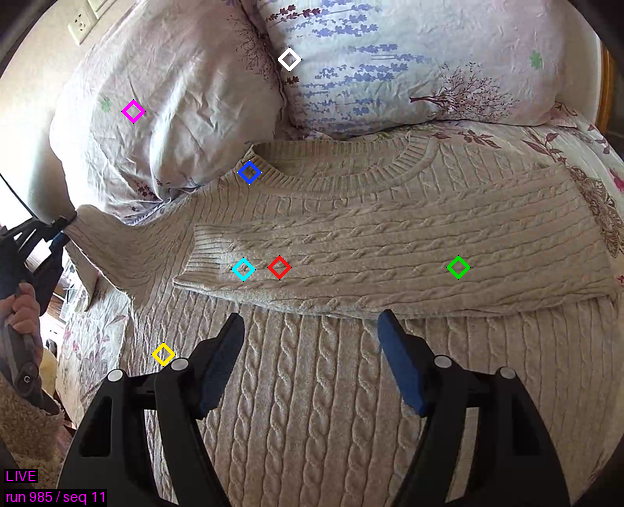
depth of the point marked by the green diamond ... 14.0 centimeters.
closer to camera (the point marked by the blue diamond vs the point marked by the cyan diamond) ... The point marked by the cyan diamond.
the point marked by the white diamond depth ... 19.8 centimeters.
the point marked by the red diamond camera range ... 19.5 centimeters.
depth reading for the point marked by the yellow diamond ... 17.9 centimeters.
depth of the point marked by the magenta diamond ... 19.5 centimeters.
